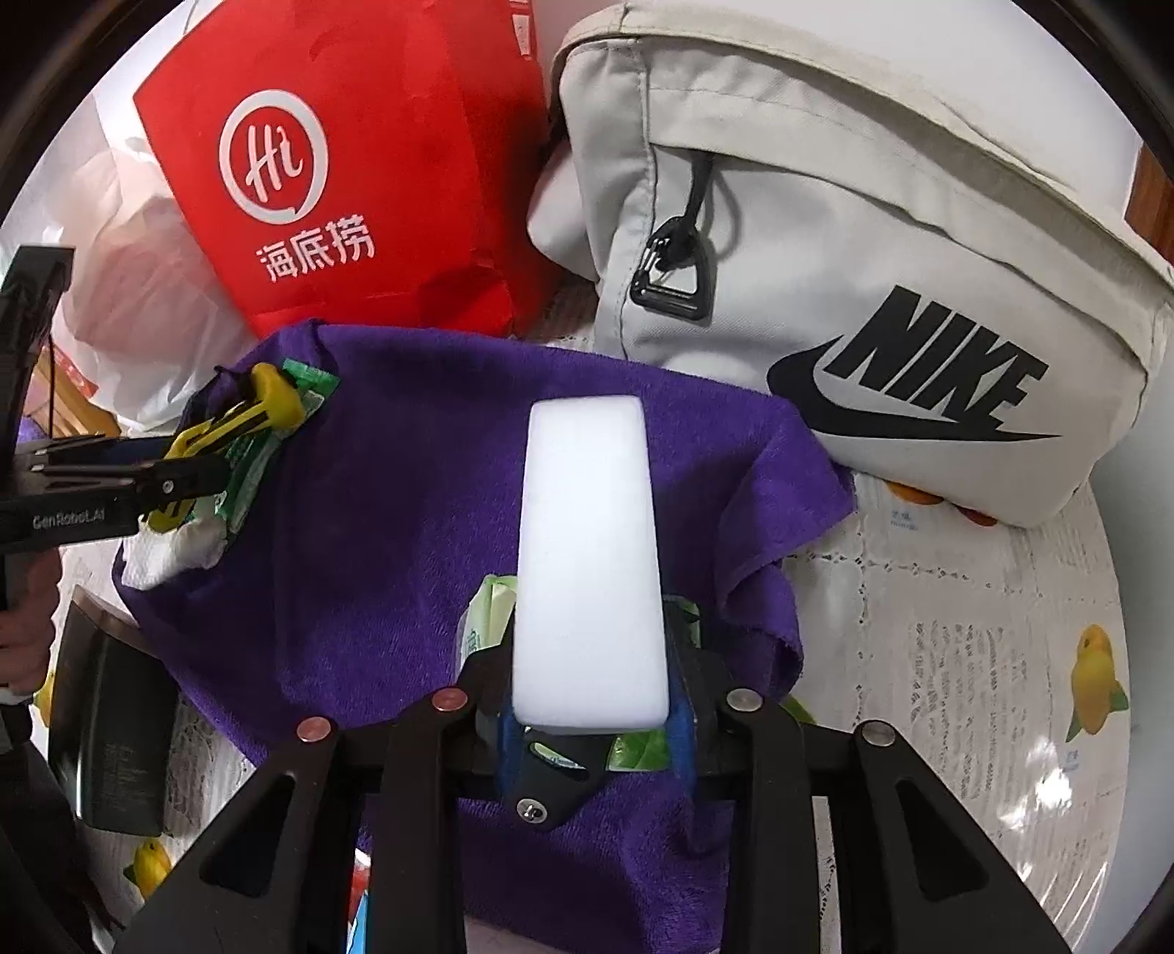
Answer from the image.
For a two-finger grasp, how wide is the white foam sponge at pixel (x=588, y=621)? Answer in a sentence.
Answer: The estimated width of the white foam sponge at pixel (x=588, y=621) is 28 mm.
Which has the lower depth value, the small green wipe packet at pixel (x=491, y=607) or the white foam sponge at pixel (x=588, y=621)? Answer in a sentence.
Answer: Depth-wise, of the small green wipe packet at pixel (x=491, y=607) and the white foam sponge at pixel (x=588, y=621), the nearer is the white foam sponge.
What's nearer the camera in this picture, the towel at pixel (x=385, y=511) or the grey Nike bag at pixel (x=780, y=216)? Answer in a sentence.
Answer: The nearer to the camera, of the towel at pixel (x=385, y=511) and the grey Nike bag at pixel (x=780, y=216), is the grey Nike bag.
